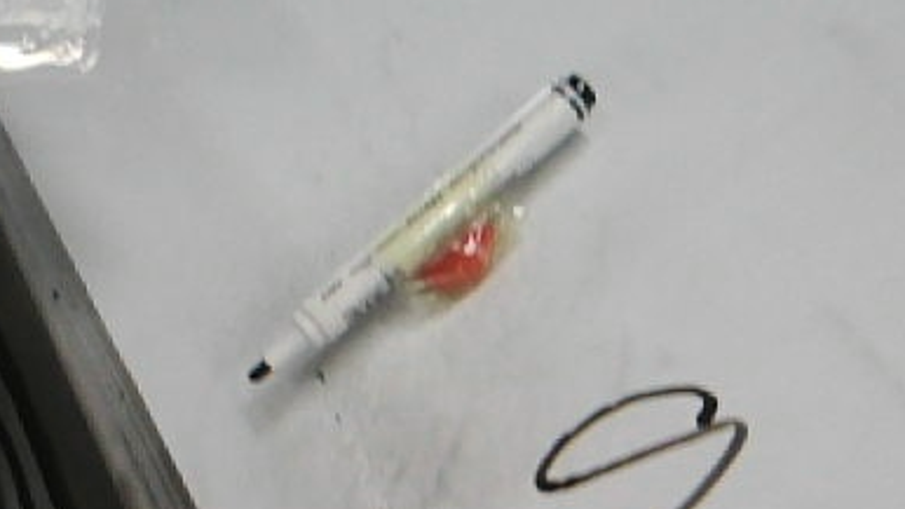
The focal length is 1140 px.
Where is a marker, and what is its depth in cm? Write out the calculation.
Pixel: (540, 127)
Endpoints: (255, 381), (587, 84)
Span in pixels = √((587 − 255)² + (381 − 84)²) = 445 px
Physical span ≈ 13.6 cm
Depth = focal length × physical span / span in pixels = 1140 × 13.6 / 445 = 34.8 cm
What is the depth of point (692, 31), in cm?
36.8
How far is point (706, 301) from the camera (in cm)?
32.1
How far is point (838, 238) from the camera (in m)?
0.313
